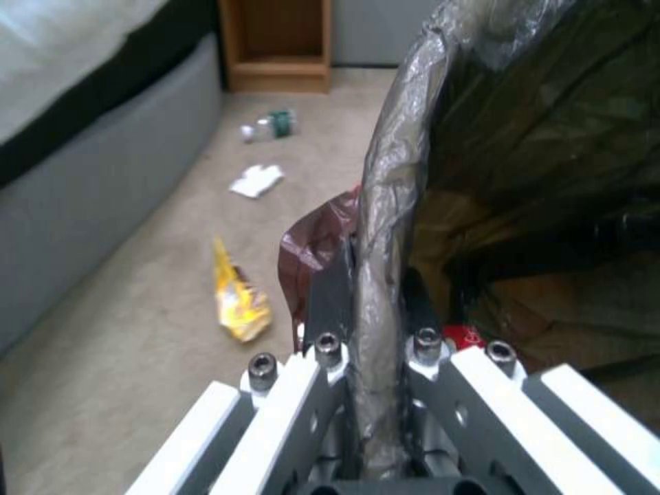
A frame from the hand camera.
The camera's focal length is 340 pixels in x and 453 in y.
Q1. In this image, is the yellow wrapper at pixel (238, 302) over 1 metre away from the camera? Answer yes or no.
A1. no

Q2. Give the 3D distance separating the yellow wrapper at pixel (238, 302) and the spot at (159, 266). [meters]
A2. 0.213 metres

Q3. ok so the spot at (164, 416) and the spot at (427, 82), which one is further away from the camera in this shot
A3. the spot at (164, 416)

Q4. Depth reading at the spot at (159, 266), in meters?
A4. 0.675 metres

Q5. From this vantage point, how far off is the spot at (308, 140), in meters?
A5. 1.053 metres

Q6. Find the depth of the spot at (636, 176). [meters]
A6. 0.164 metres

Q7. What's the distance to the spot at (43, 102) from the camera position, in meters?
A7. 0.496 metres

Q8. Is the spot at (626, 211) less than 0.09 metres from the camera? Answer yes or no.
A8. no

